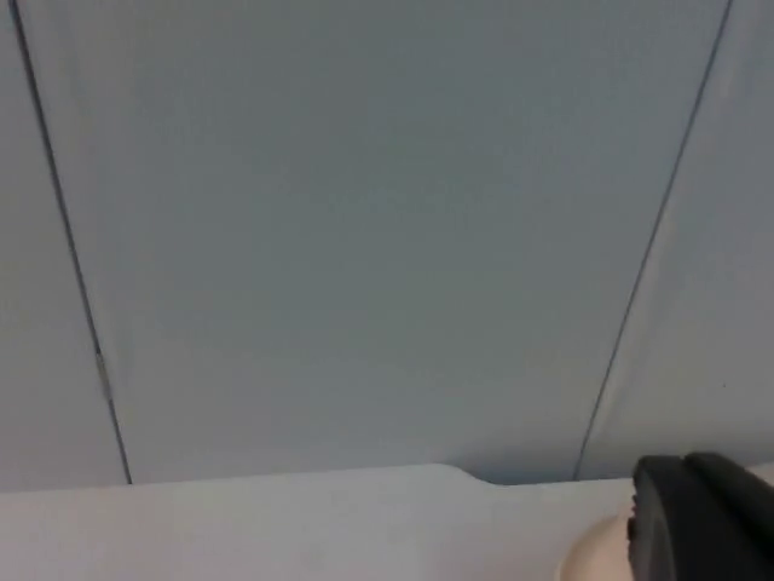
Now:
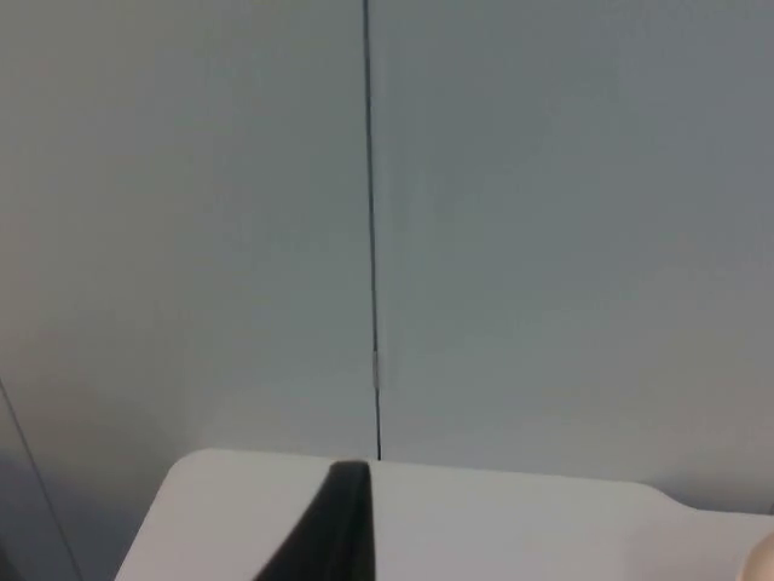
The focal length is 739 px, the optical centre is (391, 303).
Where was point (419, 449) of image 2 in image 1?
[178, 463]
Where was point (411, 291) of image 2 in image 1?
[134, 272]
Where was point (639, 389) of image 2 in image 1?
[430, 364]
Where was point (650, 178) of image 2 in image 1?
[422, 113]
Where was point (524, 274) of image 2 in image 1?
[281, 241]
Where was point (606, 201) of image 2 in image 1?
[372, 144]
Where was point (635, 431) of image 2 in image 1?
[430, 410]
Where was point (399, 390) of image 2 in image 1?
[140, 397]
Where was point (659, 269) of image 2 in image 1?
[442, 225]
